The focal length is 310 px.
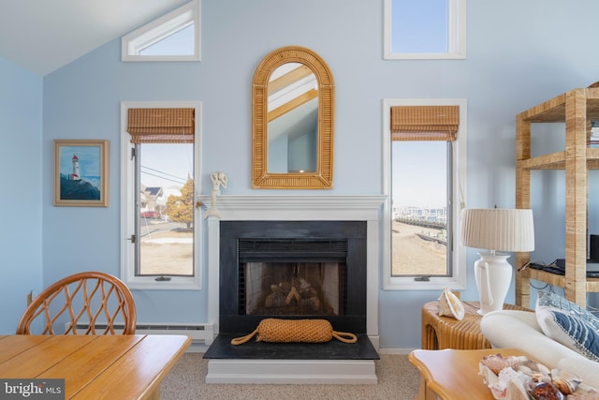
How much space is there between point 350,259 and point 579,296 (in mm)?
1511

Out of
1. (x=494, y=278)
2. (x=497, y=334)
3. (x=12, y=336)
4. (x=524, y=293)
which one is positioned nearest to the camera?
(x=12, y=336)

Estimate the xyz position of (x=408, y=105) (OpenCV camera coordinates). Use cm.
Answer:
(90, -78, 260)

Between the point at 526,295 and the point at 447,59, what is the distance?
2024 mm

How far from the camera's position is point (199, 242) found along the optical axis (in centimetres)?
264

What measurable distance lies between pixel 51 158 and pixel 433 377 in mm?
3169

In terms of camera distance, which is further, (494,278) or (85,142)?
(85,142)

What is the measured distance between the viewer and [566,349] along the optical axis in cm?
120

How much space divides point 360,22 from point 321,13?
334 mm

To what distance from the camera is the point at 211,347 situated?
7.56 feet

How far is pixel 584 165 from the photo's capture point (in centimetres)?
200

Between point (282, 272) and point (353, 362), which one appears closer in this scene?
point (353, 362)

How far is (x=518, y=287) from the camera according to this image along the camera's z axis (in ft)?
8.34

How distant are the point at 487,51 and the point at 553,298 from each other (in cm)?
204

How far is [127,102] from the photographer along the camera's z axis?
2.64 metres

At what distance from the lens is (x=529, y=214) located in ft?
6.23

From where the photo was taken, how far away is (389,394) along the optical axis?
6.73 ft

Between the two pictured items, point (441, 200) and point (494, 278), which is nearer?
point (494, 278)

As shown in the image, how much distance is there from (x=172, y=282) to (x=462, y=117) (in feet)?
9.20

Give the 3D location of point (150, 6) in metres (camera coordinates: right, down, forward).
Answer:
(-1.20, -1.56, 2.52)

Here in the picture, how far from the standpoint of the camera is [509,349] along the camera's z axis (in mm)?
1258

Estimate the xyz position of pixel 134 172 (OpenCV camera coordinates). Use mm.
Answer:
(-1443, -237, 2742)

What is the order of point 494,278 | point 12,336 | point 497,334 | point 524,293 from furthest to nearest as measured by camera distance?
point 524,293 > point 494,278 > point 497,334 > point 12,336
